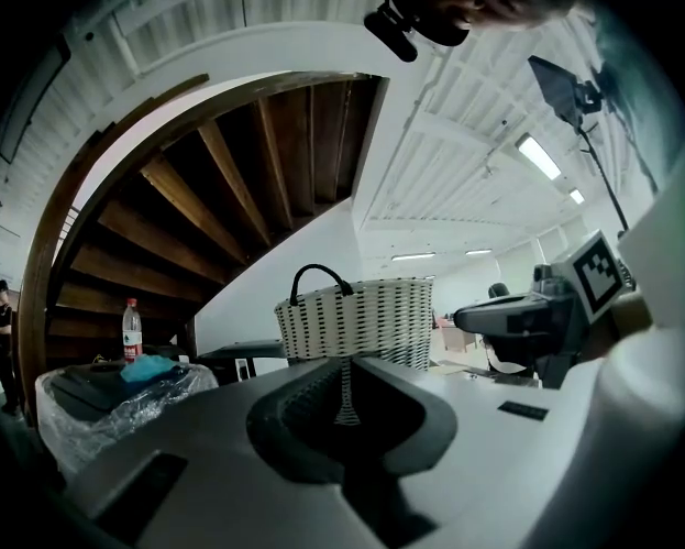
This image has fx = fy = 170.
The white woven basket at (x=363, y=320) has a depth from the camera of 29.8 centimetres.
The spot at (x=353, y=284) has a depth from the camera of 30.5 centimetres.
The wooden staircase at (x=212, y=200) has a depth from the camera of 79.9 centimetres.
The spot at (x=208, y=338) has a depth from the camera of 134.3 centimetres.
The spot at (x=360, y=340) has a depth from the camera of 29.4 centimetres.
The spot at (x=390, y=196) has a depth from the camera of 203.5 centimetres.
